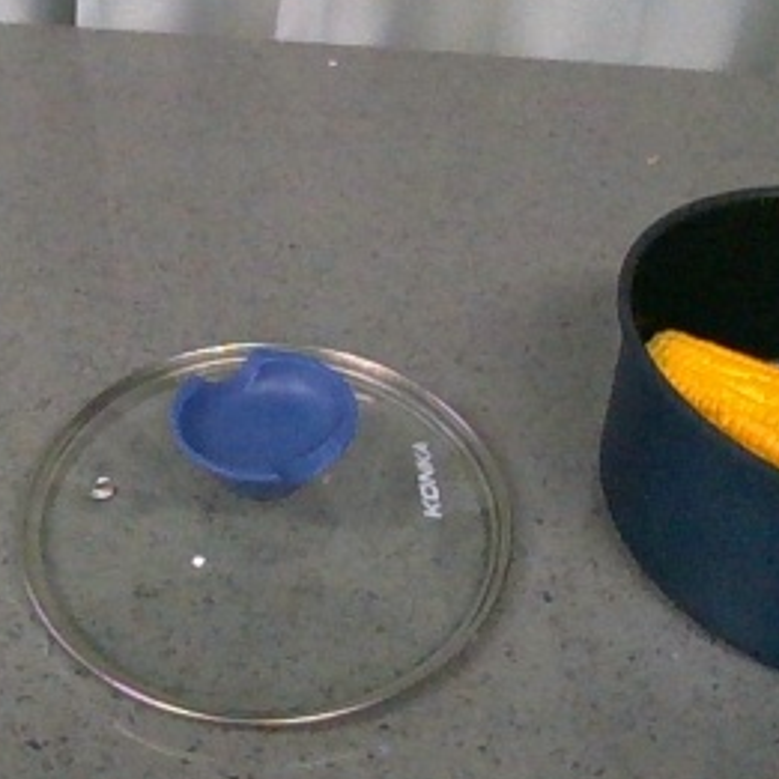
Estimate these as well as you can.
Query: Compared with panning right, does panning the camera left carry more or less chance of the lid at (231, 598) blocking the middle of the view?
Result: more
Query: Which side, left or right, should the arm veer to deliberately nudge the lid?
Result: left
